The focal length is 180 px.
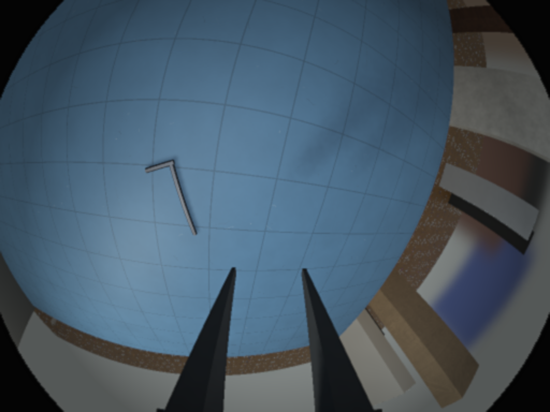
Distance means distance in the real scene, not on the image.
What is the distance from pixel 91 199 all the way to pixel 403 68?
393 millimetres

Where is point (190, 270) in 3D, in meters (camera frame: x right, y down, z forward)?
(-0.099, 0.076, 0.190)

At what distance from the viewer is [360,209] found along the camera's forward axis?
0.215m

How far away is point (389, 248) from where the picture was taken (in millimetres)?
277

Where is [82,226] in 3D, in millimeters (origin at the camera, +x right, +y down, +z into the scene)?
(-227, 25, 128)

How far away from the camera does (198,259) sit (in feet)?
0.609

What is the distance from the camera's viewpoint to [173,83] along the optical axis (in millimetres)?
110

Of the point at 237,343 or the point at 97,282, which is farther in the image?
the point at 237,343

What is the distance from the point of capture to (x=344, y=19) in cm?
10.9

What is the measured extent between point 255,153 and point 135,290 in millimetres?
240

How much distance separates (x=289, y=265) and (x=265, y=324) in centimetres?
15.1

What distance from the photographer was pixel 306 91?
0.140 m

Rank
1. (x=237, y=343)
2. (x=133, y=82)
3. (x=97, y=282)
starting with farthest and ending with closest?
(x=237, y=343)
(x=97, y=282)
(x=133, y=82)

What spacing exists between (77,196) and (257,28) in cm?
24.5

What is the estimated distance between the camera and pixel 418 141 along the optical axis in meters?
0.196

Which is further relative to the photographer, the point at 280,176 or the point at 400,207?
the point at 400,207

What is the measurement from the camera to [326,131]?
16.1cm
